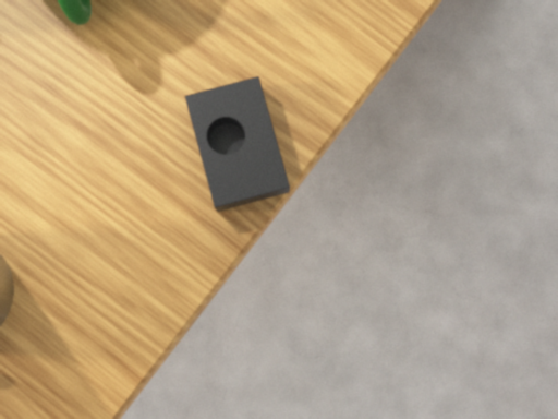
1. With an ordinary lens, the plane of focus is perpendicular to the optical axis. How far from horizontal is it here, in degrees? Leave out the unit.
7
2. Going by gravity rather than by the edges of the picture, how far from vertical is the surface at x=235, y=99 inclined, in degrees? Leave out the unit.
90
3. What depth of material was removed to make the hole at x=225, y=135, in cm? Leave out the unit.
1.6
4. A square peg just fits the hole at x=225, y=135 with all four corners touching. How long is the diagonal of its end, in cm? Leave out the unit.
2.1
